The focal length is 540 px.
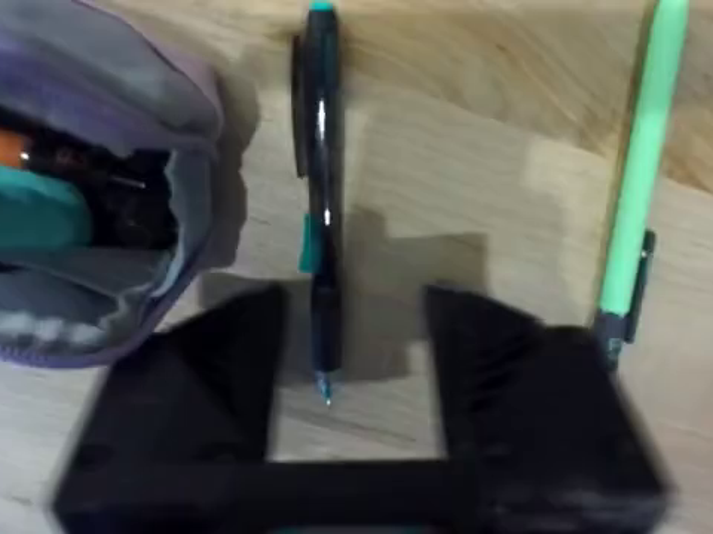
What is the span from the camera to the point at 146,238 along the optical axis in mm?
196

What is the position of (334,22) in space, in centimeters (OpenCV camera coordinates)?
(-0.7, -7.8, 17.3)

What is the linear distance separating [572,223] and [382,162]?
0.074 meters

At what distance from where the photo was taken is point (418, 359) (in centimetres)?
21.6

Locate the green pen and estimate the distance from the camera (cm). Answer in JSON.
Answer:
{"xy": [642, 165], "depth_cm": 18.7}

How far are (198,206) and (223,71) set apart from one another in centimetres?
4.7

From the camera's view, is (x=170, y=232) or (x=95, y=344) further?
(x=170, y=232)

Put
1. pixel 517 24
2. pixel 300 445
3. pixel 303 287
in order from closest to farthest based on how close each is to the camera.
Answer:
1. pixel 517 24
2. pixel 303 287
3. pixel 300 445

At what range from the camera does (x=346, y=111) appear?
188 millimetres

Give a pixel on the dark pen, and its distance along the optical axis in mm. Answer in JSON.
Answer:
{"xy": [321, 193], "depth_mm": 189}

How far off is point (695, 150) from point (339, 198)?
128 millimetres

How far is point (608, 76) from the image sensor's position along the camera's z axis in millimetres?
186

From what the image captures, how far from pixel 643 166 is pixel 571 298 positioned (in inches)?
2.14

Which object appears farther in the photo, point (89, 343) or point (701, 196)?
point (701, 196)

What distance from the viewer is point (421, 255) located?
0.668 feet

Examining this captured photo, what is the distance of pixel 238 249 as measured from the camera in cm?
20.2

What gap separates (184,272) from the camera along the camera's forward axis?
182 millimetres

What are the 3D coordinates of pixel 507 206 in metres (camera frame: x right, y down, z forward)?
(0.055, -0.022, 0.199)

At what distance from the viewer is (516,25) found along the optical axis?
0.593ft
